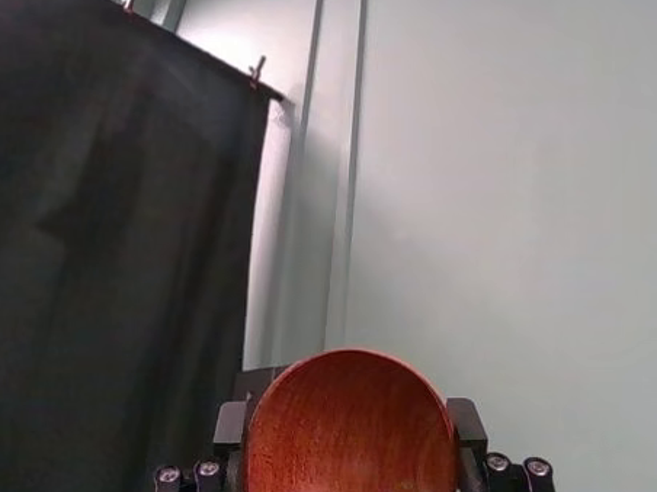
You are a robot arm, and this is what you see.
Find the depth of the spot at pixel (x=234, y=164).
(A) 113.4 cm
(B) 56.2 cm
A

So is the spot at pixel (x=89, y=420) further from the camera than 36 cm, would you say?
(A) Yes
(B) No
A

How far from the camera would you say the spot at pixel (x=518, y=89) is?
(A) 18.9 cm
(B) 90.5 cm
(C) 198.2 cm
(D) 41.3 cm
B

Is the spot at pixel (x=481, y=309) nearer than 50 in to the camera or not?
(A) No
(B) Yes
B

